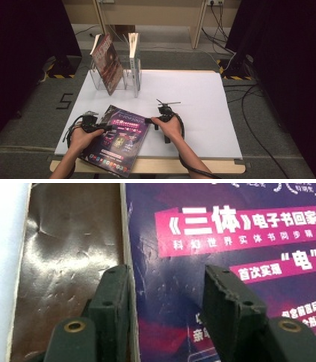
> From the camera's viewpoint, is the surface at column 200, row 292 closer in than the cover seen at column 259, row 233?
Yes
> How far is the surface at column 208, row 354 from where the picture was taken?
Depth: 9.6 cm.
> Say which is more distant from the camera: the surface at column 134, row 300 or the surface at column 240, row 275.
Farther: the surface at column 240, row 275
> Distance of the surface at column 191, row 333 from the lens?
The camera is 9.8 cm from the surface at column 191, row 333.
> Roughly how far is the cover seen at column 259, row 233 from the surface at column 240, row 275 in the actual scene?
Best guess: 3.2 cm.
